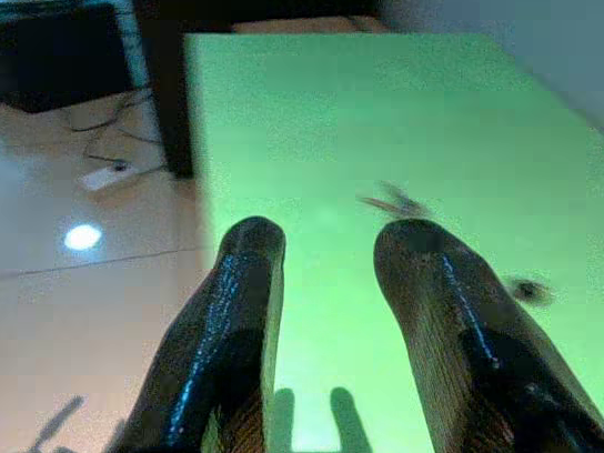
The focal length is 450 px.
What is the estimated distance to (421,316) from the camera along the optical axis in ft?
0.26

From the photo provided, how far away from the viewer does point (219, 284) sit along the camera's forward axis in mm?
72

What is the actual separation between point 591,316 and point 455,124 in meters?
0.23

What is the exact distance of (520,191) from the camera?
388 mm

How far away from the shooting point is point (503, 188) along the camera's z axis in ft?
1.28

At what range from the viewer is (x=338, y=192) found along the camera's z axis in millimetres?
368

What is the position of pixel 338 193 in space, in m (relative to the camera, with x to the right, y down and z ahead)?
(0.029, -0.027, 0.367)

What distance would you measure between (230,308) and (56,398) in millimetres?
884

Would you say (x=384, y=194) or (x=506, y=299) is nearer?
(x=506, y=299)

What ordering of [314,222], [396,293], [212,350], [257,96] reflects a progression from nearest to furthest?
1. [212,350]
2. [396,293]
3. [314,222]
4. [257,96]

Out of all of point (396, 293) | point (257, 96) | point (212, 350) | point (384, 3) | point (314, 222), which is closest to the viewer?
point (212, 350)

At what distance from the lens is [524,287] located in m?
0.32

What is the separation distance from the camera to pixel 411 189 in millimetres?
377

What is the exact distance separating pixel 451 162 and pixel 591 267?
142 mm

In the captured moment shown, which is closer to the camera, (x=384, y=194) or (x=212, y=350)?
(x=212, y=350)

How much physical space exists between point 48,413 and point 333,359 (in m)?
0.72

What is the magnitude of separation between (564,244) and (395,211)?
132mm

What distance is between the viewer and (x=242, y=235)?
3.50 inches

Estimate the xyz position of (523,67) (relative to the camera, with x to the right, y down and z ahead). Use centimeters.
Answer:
(29.2, -21.1, 57.8)

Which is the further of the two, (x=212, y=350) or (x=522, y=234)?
(x=522, y=234)

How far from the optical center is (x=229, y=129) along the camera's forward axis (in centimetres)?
42.6

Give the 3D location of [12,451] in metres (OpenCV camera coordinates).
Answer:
(-0.471, 0.365, 0.734)

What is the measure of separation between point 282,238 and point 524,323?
0.163ft
